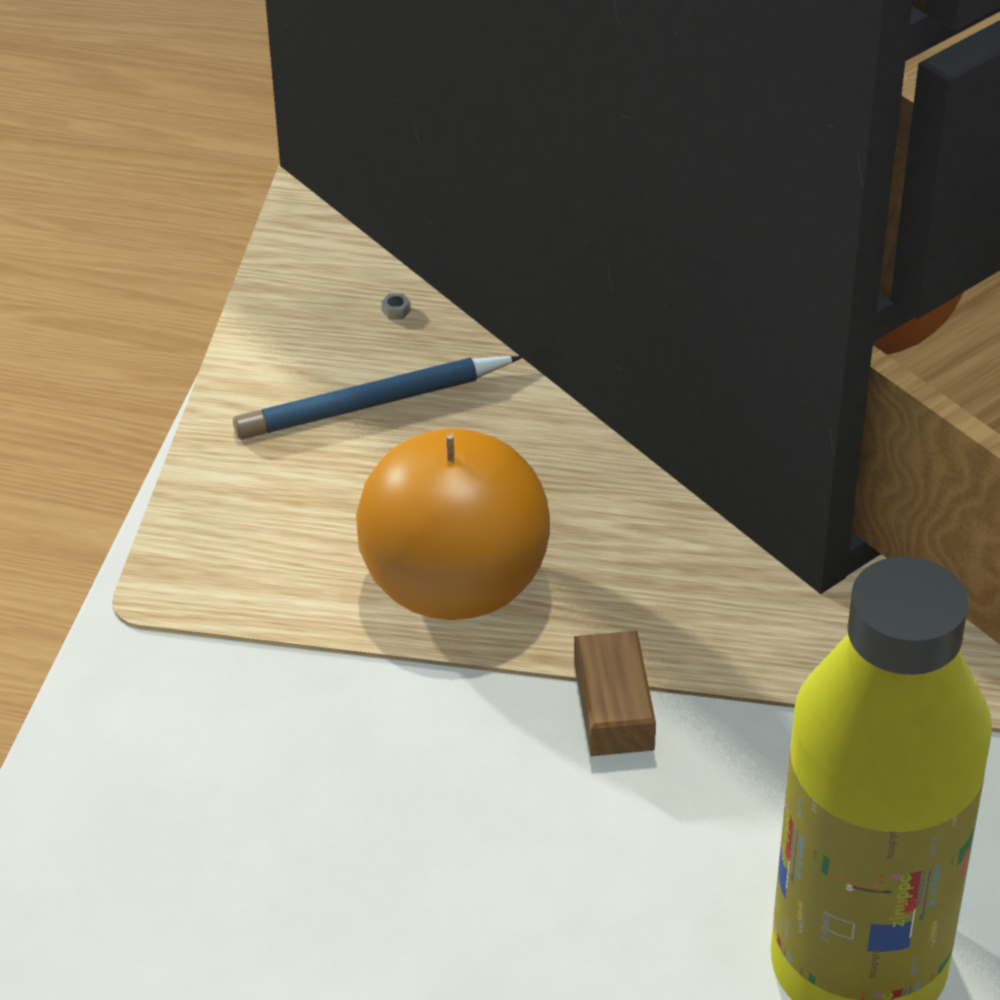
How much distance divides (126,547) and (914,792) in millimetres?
332

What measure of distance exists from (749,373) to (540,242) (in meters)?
0.11

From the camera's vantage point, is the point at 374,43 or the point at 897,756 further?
the point at 374,43

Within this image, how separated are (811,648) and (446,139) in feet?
0.76

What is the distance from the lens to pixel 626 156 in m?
0.86

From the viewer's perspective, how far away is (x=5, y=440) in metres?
2.27

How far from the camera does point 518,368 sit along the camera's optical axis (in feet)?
3.18

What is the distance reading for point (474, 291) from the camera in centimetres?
98.0

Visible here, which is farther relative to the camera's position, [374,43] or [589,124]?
[374,43]

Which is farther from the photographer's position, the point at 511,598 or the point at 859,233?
the point at 511,598

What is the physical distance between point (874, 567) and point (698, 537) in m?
0.23

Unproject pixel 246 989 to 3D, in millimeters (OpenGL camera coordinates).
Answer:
(-75, -146, -774)

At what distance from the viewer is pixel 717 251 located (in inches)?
33.07

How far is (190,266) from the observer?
243.5 centimetres

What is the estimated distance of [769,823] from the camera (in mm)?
817

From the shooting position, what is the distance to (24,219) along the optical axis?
248.9 cm

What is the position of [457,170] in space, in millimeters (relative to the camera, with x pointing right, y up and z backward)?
(-15, 120, -949)
